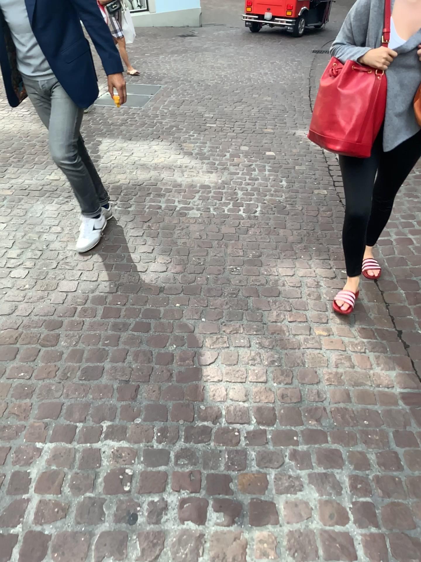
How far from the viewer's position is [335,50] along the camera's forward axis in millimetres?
1972

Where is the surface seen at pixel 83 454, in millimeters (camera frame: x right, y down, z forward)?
(-442, 628, 1631)

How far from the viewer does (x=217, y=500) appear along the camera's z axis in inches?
58.9

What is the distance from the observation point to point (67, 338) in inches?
84.1

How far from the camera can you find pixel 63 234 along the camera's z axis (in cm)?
295

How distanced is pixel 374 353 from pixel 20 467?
151cm

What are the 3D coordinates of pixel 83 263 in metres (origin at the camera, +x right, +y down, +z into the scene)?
(-0.72, -0.07, 2.67)

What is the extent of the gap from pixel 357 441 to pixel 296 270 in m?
1.15

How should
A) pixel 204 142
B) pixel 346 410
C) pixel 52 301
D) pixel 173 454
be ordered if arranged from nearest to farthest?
pixel 173 454
pixel 346 410
pixel 52 301
pixel 204 142

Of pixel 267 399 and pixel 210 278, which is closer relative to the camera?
pixel 267 399

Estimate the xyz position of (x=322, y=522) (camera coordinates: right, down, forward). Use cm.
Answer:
(35, 77, 145)

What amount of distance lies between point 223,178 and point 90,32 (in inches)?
67.4

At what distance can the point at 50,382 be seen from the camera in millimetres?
1906

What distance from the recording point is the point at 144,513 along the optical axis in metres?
1.46

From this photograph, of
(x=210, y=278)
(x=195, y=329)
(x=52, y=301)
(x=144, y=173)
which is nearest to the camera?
(x=195, y=329)

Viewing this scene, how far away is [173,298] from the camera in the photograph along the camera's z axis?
2404 millimetres

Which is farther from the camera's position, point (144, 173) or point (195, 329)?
point (144, 173)

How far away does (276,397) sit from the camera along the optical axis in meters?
1.87

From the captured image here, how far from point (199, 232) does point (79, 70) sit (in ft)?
3.86

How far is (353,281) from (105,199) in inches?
64.1

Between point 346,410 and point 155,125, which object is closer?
point 346,410

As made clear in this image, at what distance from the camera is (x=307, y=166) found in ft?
13.3

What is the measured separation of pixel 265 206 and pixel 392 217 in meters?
0.87
